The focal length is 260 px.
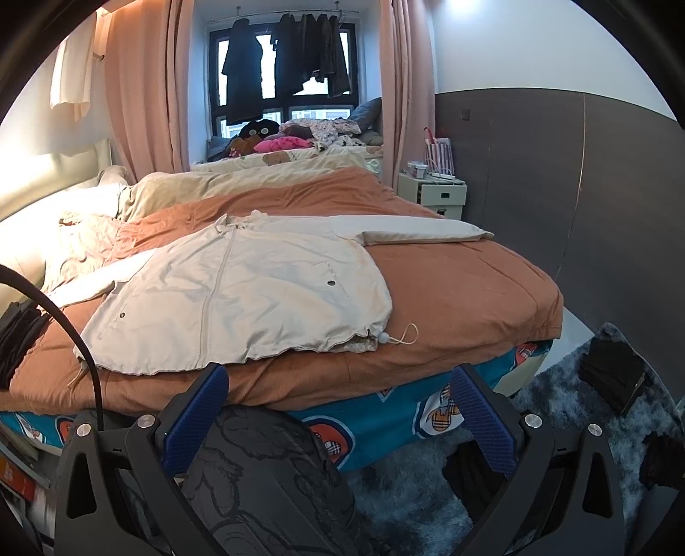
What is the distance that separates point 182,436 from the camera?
2.59 inches

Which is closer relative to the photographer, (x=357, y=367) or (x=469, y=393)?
(x=469, y=393)

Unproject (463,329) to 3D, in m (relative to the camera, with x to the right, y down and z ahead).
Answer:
(0.136, 0.040, 0.279)

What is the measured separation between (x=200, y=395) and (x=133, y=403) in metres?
0.202

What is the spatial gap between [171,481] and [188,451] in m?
0.024

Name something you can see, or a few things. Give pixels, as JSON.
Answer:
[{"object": "drawstring toggle", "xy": [384, 338]}]

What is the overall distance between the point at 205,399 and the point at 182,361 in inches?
6.45

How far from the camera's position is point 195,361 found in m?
0.215

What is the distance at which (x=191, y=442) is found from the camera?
70 millimetres

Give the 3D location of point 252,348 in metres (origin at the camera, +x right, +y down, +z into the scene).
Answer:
(-0.080, 0.049, 0.231)

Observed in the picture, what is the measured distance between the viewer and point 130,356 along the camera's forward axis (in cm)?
20.7

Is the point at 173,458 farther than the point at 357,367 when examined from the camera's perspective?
No

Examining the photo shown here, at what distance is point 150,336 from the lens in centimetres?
23.3

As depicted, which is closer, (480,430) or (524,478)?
(524,478)

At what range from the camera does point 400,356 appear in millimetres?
255

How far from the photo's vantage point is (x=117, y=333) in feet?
0.750

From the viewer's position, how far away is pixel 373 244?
46.7 centimetres

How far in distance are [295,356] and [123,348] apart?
0.630 feet
